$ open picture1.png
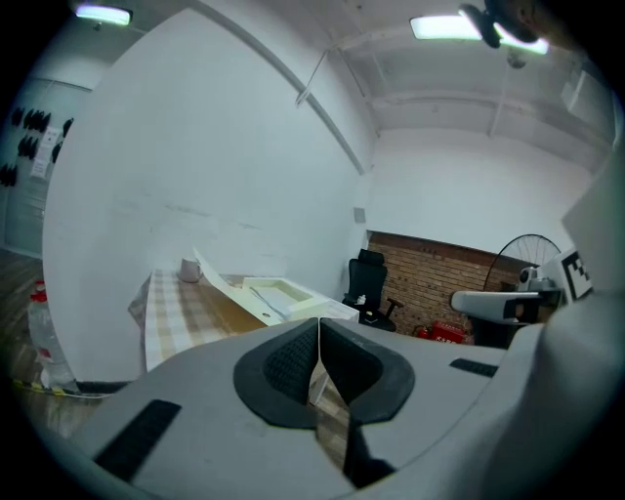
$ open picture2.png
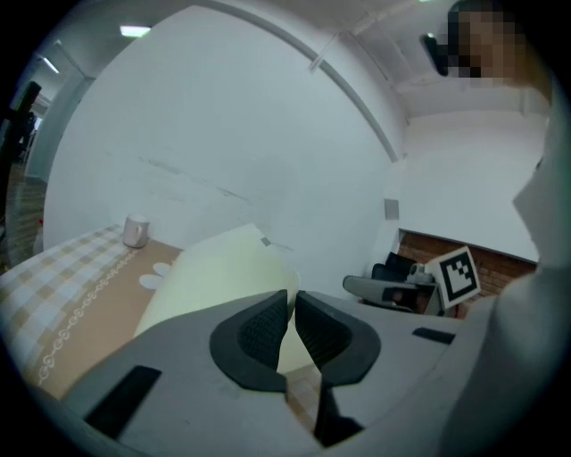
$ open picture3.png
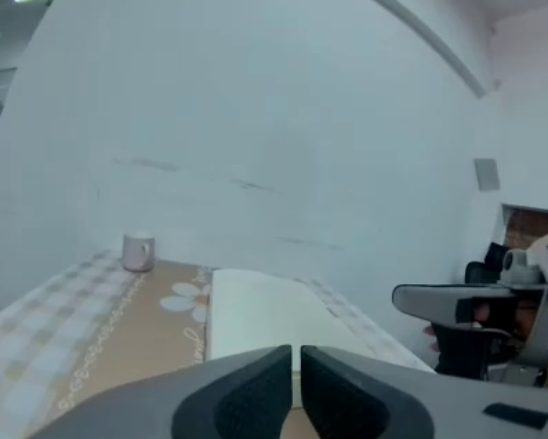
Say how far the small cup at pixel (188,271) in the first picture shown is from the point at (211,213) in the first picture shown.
About 29.7 centimetres.
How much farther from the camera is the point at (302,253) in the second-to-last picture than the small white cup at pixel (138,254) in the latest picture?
28.7 centimetres.
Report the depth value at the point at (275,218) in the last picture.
About 70.7 centimetres.
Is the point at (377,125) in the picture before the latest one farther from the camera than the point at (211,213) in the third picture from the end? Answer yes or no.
Yes.
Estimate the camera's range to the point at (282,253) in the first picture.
About 104.8 centimetres.
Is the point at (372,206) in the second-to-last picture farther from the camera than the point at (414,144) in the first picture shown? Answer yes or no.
No.
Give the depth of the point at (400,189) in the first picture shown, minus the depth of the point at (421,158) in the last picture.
77.9 centimetres.
